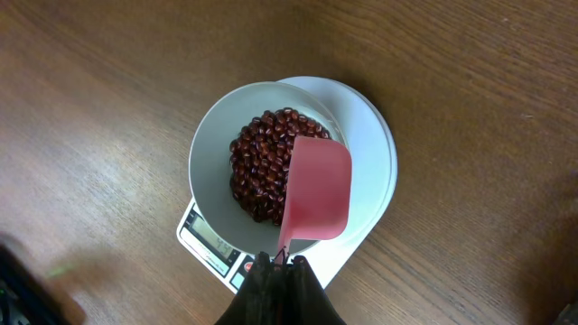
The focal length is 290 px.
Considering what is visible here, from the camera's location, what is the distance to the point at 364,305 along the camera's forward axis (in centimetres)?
26.4

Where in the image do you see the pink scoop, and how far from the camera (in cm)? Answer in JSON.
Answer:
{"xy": [318, 188], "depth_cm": 11.7}

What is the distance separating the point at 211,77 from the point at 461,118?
0.24 meters

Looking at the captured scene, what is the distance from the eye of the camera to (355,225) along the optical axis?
229mm

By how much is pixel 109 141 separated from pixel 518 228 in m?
0.43

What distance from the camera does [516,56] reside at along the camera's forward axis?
0.22m

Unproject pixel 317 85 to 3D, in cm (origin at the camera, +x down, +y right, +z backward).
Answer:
(-6.1, 2.5, -23.3)

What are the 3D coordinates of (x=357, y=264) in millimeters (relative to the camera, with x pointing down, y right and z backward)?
(93, 64, -266)

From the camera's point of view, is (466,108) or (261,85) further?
(466,108)

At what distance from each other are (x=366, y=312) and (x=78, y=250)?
36.9cm

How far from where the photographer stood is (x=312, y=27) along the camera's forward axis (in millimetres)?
274

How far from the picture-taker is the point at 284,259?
0.288 ft

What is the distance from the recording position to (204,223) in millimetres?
295

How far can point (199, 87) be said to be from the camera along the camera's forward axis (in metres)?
0.32

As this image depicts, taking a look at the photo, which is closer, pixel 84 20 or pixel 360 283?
pixel 360 283

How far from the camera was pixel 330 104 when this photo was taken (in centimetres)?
22.9

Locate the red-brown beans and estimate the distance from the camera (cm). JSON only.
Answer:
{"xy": [257, 162], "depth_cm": 23.6}

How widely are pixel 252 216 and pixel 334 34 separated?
0.18 metres

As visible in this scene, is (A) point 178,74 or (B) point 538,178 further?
(A) point 178,74
